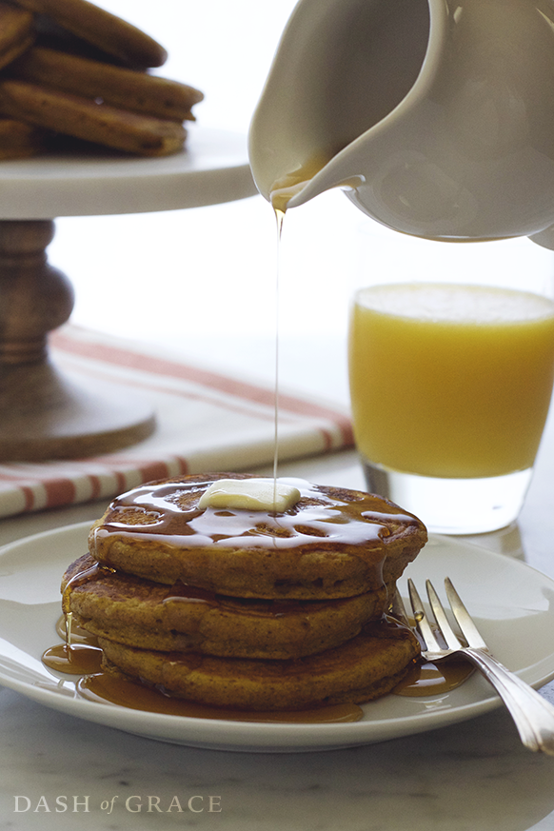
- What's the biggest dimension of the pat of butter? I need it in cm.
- 3.2 centimetres
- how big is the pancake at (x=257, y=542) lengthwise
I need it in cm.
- 10.1 centimetres
